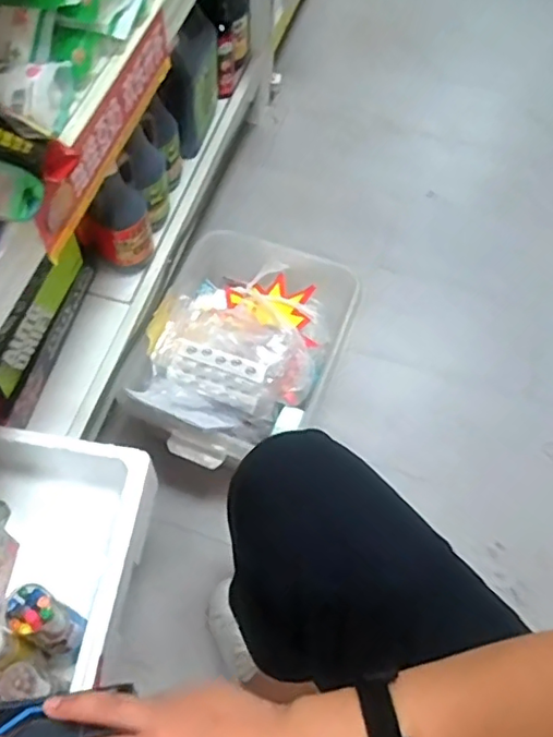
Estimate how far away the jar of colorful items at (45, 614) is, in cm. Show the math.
Endpoints: (9, 595), (77, 648)
Physical span ≈ 8.9 cm
Span in pixels = sqrt((77 - 9)^2 + (648 - 595)^2) = 86 px
Focal length ≈ 630 px
Distance = focal length * physical span / span in pixels = 630 * 8.9 / 86 = 65.2 cm
